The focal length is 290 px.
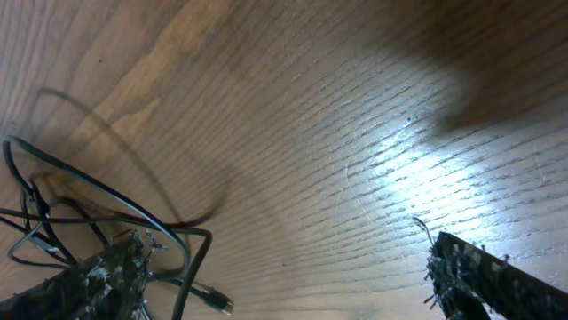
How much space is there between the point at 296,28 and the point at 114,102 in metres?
0.133

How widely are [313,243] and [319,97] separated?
9.1cm

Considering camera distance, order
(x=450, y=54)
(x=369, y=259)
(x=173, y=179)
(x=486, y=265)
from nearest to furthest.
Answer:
(x=486, y=265) → (x=450, y=54) → (x=369, y=259) → (x=173, y=179)

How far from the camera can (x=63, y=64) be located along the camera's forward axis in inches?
7.29

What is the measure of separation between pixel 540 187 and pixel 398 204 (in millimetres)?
53

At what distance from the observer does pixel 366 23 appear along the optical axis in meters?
0.107

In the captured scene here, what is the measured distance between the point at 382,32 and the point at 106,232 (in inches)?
11.72

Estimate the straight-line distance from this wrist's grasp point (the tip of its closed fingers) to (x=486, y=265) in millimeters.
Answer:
57

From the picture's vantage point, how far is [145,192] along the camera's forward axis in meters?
0.219

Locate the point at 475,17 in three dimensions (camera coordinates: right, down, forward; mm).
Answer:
(64, -46, 94)

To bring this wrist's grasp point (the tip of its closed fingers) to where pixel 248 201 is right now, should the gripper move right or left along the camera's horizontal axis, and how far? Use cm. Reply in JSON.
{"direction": "left", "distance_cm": 2.0}

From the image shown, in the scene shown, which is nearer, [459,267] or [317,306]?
[459,267]

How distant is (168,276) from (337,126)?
233mm

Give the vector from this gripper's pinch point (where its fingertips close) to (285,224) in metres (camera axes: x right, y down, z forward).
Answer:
(0.003, 0.005, 0.081)

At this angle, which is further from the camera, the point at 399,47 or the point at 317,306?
the point at 317,306

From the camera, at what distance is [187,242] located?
230 millimetres

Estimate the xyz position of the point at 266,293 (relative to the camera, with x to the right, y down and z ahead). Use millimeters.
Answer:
(-11, 104, 221)

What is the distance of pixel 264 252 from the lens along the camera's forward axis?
0.197 meters

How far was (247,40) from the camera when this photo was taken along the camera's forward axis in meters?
0.129

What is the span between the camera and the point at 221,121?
15.7cm

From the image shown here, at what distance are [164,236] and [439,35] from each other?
9.17 inches

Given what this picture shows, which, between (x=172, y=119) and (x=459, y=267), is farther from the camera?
(x=172, y=119)

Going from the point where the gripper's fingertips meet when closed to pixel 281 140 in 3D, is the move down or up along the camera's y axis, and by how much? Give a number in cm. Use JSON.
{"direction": "up", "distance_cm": 4.4}

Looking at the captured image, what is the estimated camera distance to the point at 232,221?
0.638 ft

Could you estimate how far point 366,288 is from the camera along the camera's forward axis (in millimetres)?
176

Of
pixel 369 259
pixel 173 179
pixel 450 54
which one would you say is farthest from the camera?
pixel 173 179

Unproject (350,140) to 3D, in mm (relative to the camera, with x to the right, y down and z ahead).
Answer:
(32, -9, 132)
